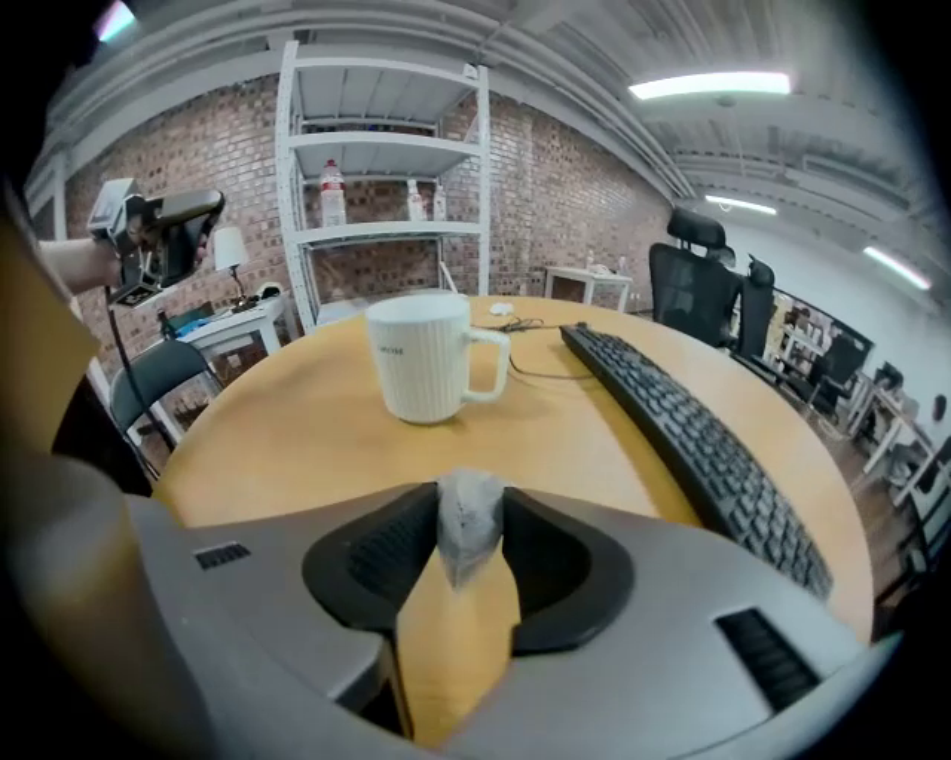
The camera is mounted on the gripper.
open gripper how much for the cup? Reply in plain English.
Approximately 112 mm.
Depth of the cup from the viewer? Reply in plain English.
Close to 160 mm.
